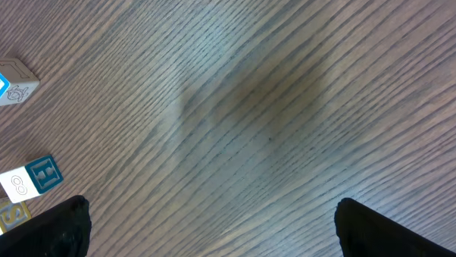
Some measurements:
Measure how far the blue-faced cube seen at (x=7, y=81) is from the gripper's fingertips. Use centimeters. It's 21.7cm.
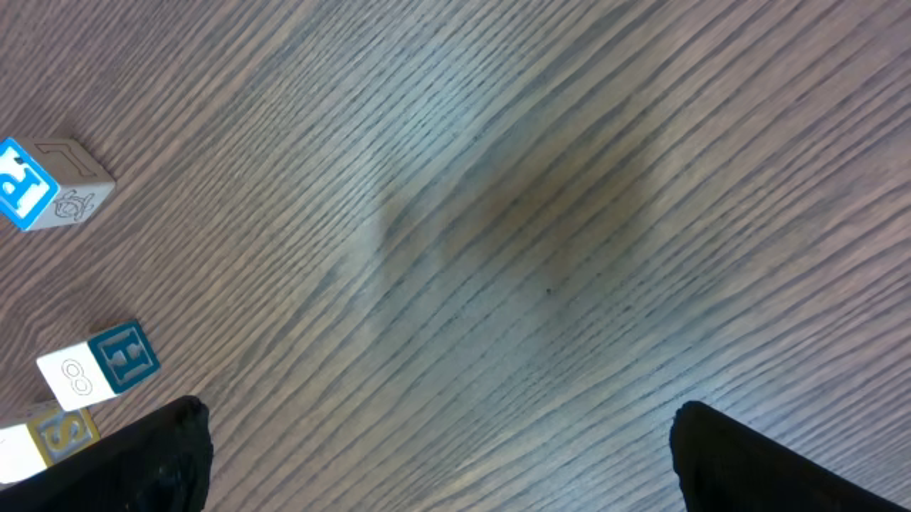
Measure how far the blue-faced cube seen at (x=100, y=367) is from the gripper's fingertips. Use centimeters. It's 21.1cm.
